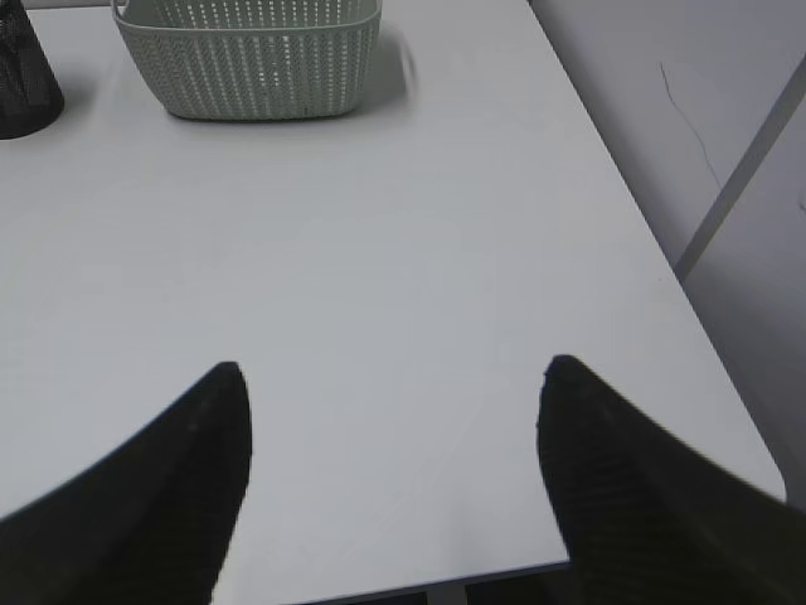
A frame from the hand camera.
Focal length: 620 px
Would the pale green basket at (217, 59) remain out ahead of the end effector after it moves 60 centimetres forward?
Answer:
Nope
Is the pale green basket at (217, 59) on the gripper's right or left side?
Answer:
Aligning the TCP with the pale green basket at (217, 59) requires a shift to the left.
